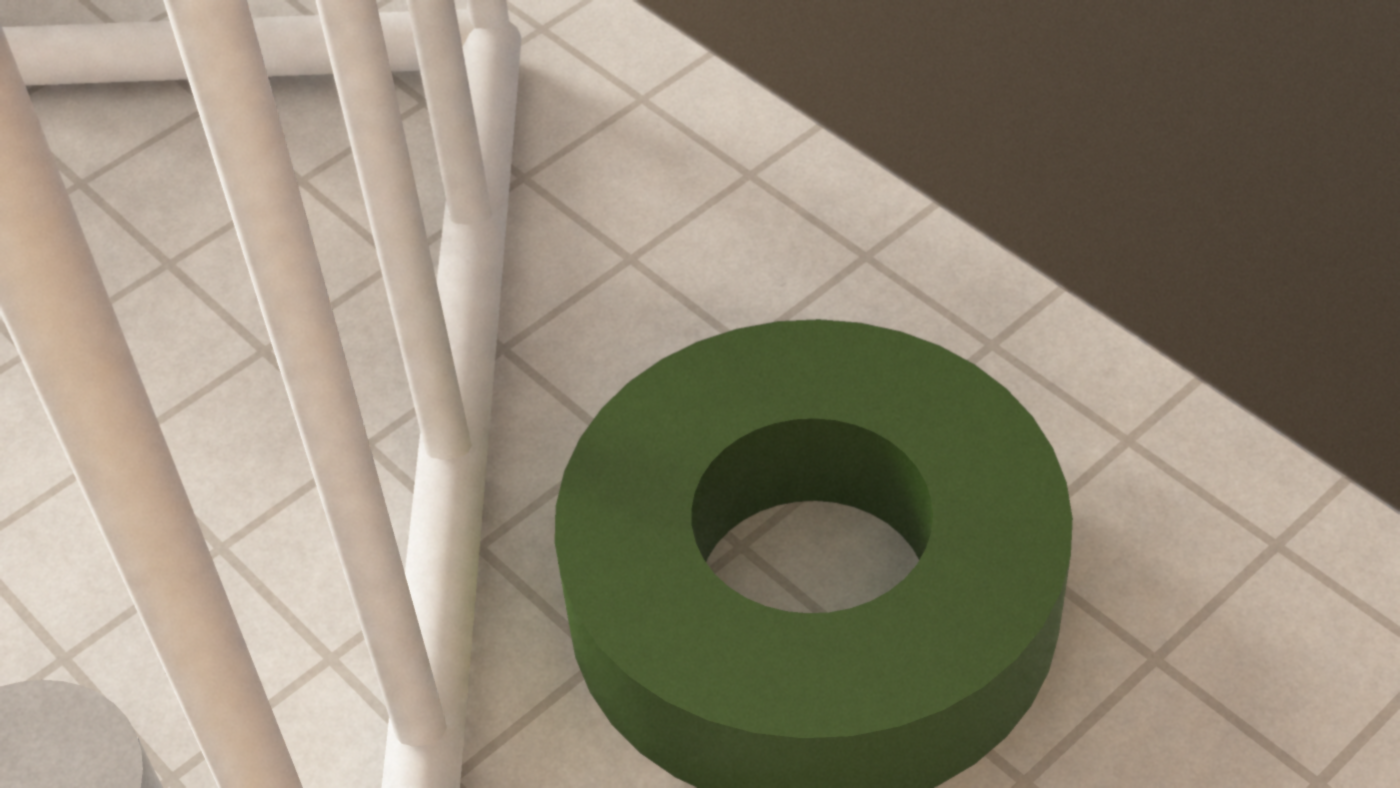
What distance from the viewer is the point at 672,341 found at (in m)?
0.323

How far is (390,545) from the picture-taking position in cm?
23.6

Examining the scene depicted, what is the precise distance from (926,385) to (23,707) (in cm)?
12.6

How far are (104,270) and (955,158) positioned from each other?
51.3 centimetres

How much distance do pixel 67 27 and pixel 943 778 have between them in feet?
0.660

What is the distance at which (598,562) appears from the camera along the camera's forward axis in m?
0.274

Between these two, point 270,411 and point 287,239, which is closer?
point 287,239

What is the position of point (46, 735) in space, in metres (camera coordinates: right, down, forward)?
(-0.074, 0.039, 0.238)

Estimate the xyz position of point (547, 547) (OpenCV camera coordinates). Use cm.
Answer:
(-2.2, 2.2, 29.9)

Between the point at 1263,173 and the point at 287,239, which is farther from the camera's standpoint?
the point at 1263,173

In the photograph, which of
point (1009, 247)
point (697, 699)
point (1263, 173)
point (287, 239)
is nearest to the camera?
point (287, 239)

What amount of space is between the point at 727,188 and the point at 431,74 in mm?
62

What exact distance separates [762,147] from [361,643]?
112mm

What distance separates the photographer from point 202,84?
0.591ft

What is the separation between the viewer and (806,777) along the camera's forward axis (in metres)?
0.263

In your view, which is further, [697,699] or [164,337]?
[164,337]

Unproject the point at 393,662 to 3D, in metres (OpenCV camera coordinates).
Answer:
(-0.037, 0.032, 0.251)

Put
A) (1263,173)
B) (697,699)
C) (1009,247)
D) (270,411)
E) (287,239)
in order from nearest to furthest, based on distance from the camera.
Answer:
(287,239)
(697,699)
(270,411)
(1263,173)
(1009,247)

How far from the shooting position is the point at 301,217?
0.196 metres

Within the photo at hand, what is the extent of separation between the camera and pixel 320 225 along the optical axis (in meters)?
0.343

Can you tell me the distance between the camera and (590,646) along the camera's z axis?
0.885ft

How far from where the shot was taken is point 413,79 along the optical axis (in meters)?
0.365
